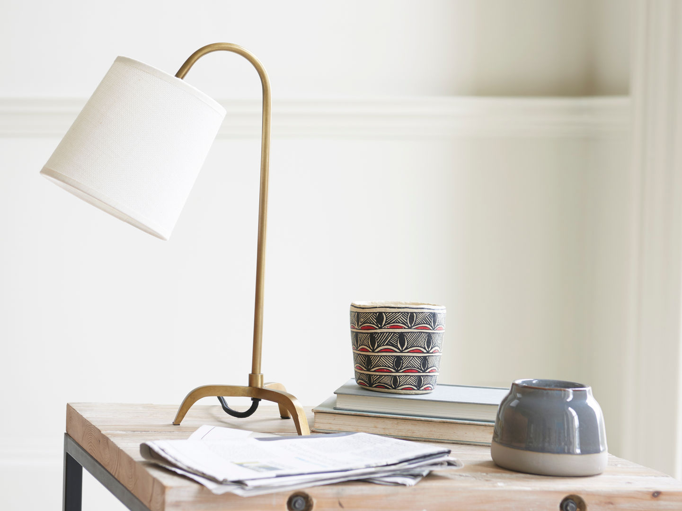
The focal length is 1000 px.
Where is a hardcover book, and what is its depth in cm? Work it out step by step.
Position in the image: (401, 426)
Edge pixels: (315, 418), (491, 434)
Span in pixels = √((491 − 315)² + (434 − 418)²) = 177 px
Real span ≈ 21.5 cm
Depth = focal length × real span ÷ span in pixels = 1000 × 21.5 ÷ 177 = 121.5 cm
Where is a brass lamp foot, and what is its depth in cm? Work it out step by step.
Position in the image: (250, 392)
Edge pixels: (185, 396), (302, 407)
Span in pixels = √((302 − 185)² + (407 − 396)²) = 118 px
Real span ≈ 15.3 cm
Depth = focal length × real span ÷ span in pixels = 1000 × 15.3 ÷ 118 = 129.7 cm
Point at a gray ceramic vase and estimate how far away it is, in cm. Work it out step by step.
Position in the image: (550, 430)
Edge pixels: (496, 419), (605, 439)
Span in pixels = √((605 − 496)² + (439 − 419)²) = 111 px
Real span ≈ 11.7 cm
Depth = focal length × real span ÷ span in pixels = 1000 × 11.7 ÷ 111 = 105.4 cm
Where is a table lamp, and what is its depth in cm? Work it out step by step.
Position in the image: (160, 177)
Edge pixels: (114, 62), (299, 433)
Span in pixels = √((299 − 114)² + (433 − 62)²) = 415 px
Real span ≈ 47.0 cm
Depth = focal length × real span ÷ span in pixels = 1000 × 47.0 ÷ 415 = 113.3 cm
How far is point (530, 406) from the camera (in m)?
1.06
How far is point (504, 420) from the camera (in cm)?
108.0
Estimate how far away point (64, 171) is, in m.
1.10
